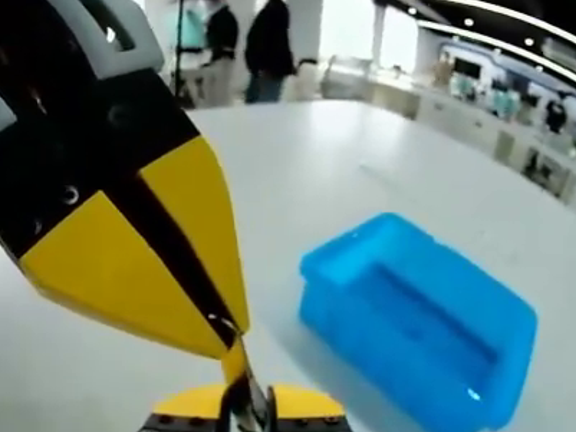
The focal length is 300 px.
camera to the spot at (414,260) distance pls
[centimetres]
Answer: 25.6 centimetres
Which is at a greater distance from the camera, the spot at (470,388) or the open blue container near (417,320)?
Answer: the open blue container near (417,320)
Checking: how far is the spot at (338,85) from my camera right now? [centimetres]
Answer: 253.2 centimetres
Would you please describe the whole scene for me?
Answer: A black and yellow gripper is held over a white tabletop, with an open blue container nearby. Behind the table is a bright room with people standing and light-coloured counters. Lights line the dark ceiling.
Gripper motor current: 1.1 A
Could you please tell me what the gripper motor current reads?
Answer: The gripper motor current reads 1.1 A.
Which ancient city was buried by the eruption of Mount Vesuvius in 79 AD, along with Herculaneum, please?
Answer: Pompeii.
What's the range from the camera to the table near (288,170)? [centimetres]
Answer: 45.7 centimetres
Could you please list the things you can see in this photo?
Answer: I can see a black and yellow gripper, an open blue container, a white table, and people and counters in the background.
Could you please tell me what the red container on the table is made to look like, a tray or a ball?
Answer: A tray, but it's blue, not red.
